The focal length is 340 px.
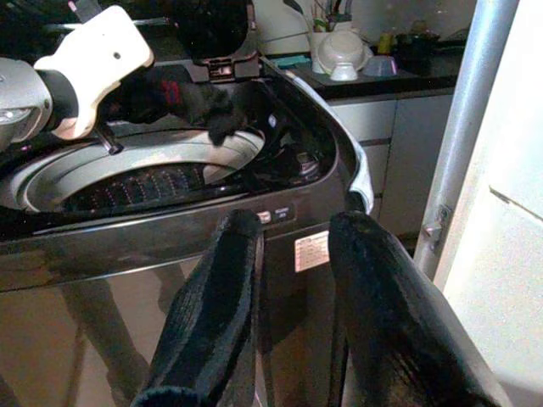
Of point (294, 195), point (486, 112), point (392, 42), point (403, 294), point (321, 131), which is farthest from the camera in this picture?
point (392, 42)

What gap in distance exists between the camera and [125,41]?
257mm

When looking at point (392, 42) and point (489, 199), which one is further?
point (392, 42)

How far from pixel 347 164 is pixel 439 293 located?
1.045 ft

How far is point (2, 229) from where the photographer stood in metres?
0.315

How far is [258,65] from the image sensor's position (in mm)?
628

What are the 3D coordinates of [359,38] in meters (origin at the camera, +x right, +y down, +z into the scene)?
(0.273, -0.501, 1.071)

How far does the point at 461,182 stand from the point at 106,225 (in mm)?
334

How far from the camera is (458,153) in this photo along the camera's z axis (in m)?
0.322

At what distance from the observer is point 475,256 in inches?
13.06

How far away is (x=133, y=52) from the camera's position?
0.260 meters

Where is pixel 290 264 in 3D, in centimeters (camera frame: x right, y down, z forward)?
(2.1, 7.4, 38.2)

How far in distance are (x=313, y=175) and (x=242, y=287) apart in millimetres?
304

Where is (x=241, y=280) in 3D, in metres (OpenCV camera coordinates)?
(-0.006, 0.016, 0.067)

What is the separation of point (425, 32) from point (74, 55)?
135.1 centimetres

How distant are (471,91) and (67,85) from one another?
0.332 m

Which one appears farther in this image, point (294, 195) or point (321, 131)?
point (321, 131)

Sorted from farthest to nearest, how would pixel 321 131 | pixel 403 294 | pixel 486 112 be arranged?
pixel 321 131 > pixel 486 112 > pixel 403 294

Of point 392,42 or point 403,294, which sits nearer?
point 403,294

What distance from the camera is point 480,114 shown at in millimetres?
293

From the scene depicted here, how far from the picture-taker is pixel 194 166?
2.631 feet

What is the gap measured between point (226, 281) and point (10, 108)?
0.240 m

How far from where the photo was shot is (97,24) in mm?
254
